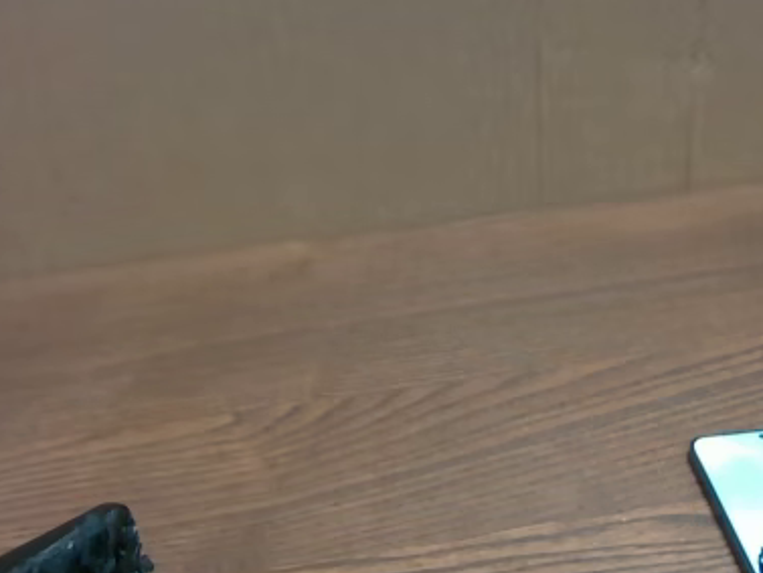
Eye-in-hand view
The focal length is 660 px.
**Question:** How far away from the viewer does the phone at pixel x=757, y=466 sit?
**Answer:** About 31.4cm

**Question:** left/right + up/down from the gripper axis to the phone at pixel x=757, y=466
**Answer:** Right: 14.1cm; down: 13.4cm

